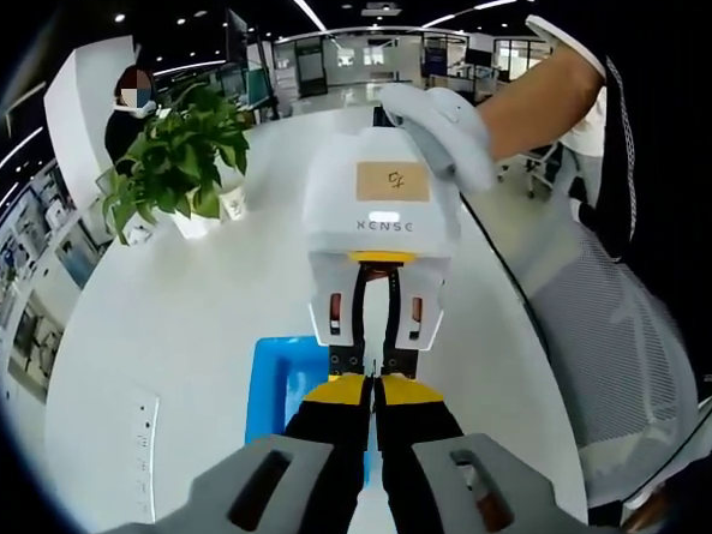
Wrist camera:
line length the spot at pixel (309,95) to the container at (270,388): 577.8cm
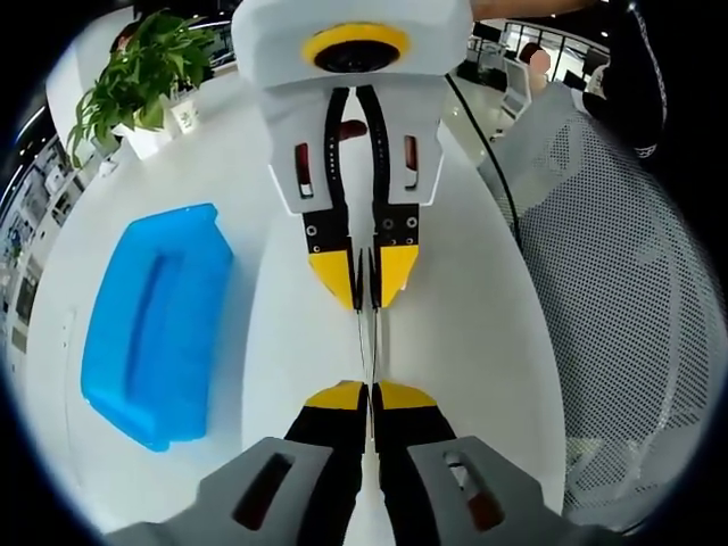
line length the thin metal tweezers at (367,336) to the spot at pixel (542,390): 13.7cm
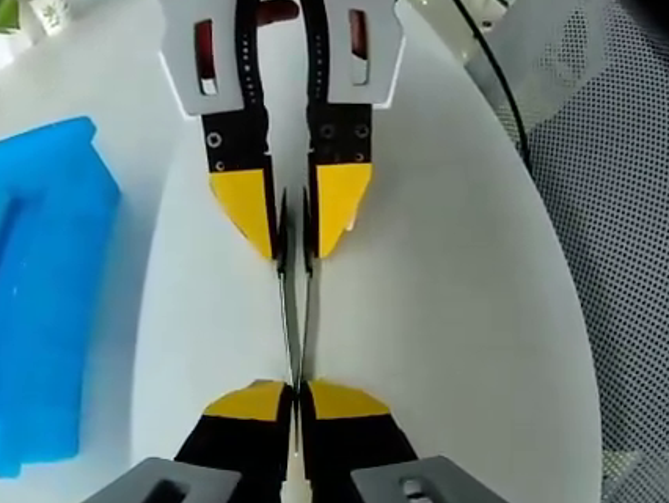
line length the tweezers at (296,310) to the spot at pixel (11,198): 21.5cm
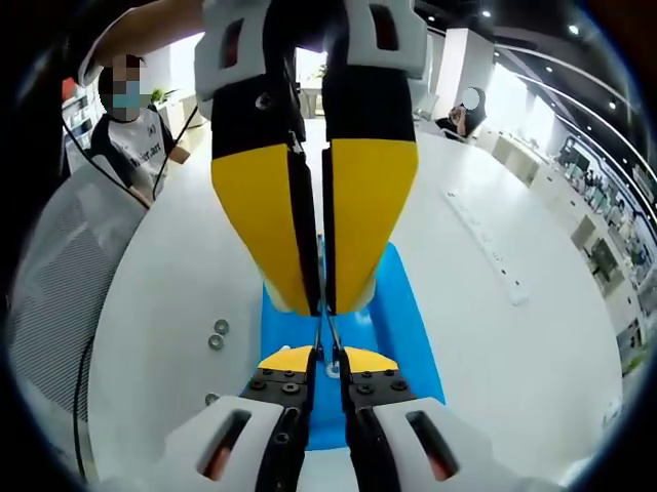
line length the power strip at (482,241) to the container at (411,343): 26.4cm
